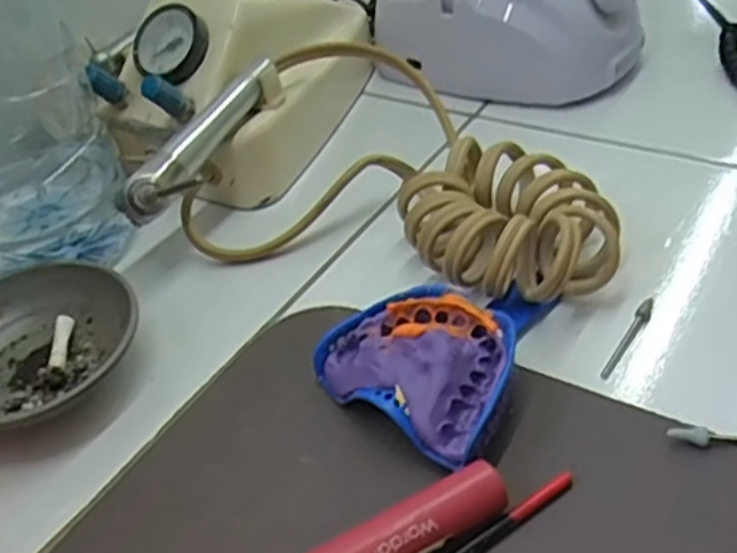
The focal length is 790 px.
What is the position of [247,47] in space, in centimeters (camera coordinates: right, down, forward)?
(-6.0, -11.4, 39.3)

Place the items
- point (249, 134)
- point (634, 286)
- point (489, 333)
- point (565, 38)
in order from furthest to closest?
point (565, 38) > point (249, 134) > point (634, 286) > point (489, 333)

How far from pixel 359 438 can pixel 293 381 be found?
40 millimetres

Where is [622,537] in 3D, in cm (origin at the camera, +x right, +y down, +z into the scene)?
(7.7, 7.9, 23.9)

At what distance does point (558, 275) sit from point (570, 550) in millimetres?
105

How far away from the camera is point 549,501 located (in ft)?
0.819

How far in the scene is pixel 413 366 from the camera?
0.897 feet

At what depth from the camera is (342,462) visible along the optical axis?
10.82 inches

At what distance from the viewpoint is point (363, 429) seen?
0.934 ft

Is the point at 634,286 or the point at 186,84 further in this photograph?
the point at 186,84

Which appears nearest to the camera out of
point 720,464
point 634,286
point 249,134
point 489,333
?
point 720,464

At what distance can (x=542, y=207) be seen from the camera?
0.328 m

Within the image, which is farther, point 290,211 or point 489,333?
point 290,211

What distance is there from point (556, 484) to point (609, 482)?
0.018 metres

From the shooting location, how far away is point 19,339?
1.104 ft

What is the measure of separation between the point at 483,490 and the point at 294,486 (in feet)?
0.221

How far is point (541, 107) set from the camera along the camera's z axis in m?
0.442

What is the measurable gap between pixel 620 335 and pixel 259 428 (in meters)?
0.144

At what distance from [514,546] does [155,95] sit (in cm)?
25.4

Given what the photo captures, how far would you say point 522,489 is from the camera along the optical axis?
256 millimetres

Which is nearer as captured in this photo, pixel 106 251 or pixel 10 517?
pixel 10 517

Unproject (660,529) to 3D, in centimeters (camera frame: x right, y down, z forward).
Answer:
(8.8, 7.7, 23.8)

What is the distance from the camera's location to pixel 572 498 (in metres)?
0.249
